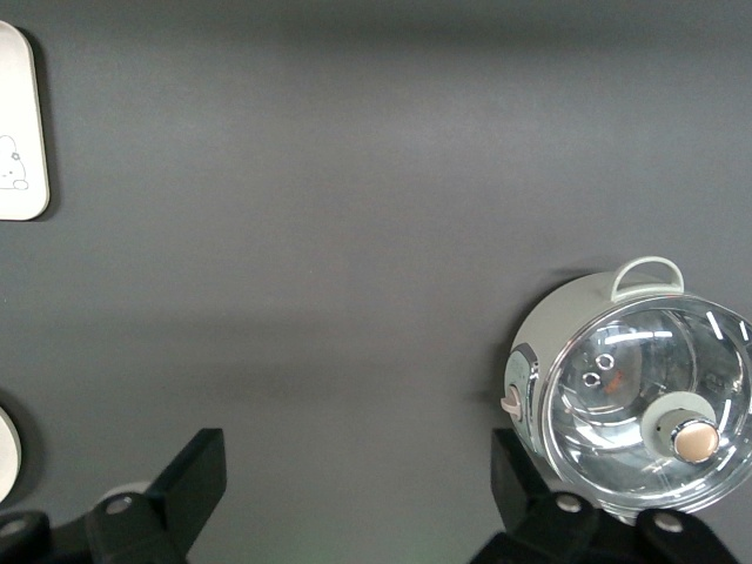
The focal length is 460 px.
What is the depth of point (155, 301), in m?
0.571
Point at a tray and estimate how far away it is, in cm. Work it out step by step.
Pixel: (18, 129)
Opposite edges: (25, 37), (25, 220)
Size in pixels = 220 - 37 = 183 px
Real size ≈ 20.7 cm
Depth = focal length * real size / size in pixels = 460 * 20.7 / 183 = 52.0 cm
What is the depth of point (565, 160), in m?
0.532
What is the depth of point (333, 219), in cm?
54.8
